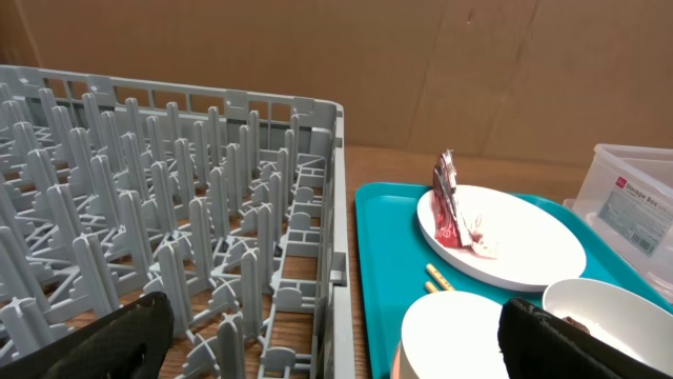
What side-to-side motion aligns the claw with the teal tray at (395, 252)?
right: 2.5 inches
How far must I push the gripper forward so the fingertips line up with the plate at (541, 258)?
approximately 9.4 inches
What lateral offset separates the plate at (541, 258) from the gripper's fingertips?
right: 9.0 inches
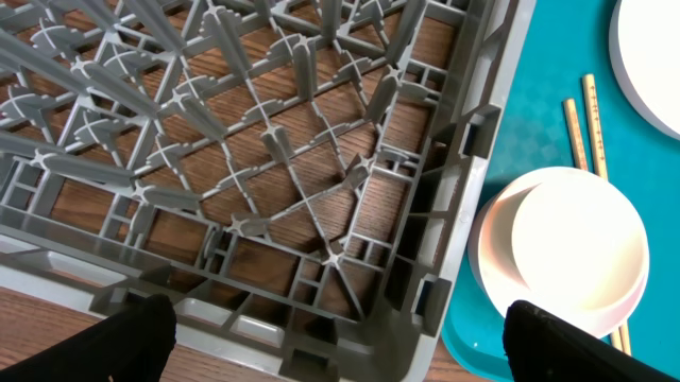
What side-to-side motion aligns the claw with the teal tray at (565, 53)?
right: 7.6 inches
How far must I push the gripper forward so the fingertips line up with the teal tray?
approximately 9.6 inches
